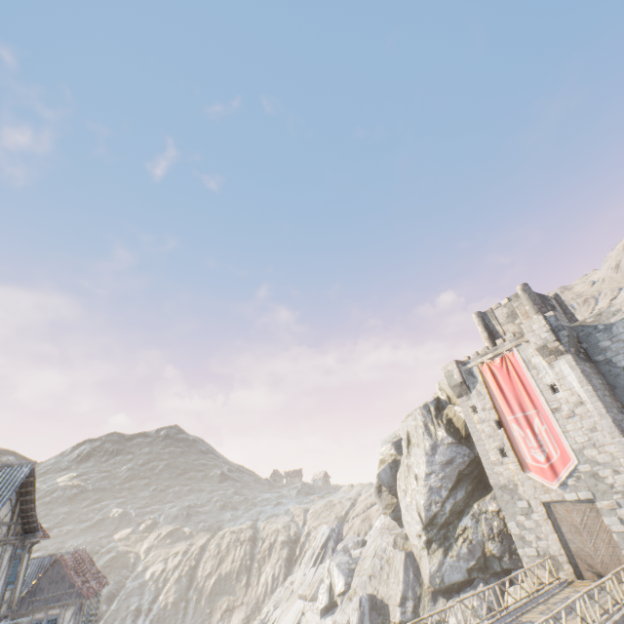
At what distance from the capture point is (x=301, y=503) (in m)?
77.8

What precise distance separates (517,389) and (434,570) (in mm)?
16238

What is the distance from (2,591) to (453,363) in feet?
97.6

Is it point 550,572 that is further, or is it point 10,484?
point 550,572

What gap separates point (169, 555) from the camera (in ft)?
185

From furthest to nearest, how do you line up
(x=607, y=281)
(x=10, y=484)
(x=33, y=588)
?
(x=607, y=281) → (x=33, y=588) → (x=10, y=484)

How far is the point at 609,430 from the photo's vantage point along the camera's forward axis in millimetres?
17938

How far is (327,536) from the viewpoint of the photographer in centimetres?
4225

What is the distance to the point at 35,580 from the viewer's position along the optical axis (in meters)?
21.9

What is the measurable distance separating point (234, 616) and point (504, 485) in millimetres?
42005

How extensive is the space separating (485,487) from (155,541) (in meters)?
65.5

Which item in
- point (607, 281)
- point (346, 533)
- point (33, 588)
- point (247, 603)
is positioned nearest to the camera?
point (33, 588)

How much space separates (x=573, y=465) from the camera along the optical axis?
19.1 meters

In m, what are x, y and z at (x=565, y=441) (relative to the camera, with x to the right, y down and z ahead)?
(15.96, 8.12, 19.61)

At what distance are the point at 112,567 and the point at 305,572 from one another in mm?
35724

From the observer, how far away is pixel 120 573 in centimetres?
5125

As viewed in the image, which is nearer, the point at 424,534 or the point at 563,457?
the point at 563,457

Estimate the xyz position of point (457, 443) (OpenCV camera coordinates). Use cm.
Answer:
(1269, 1141, 2716)

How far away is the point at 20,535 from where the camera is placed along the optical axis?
48.7ft

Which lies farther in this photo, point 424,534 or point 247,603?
point 247,603

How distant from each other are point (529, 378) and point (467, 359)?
4912mm

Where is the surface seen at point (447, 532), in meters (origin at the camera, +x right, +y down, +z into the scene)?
(11.14, 18.22, 25.73)

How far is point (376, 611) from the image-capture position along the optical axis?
28.1 meters
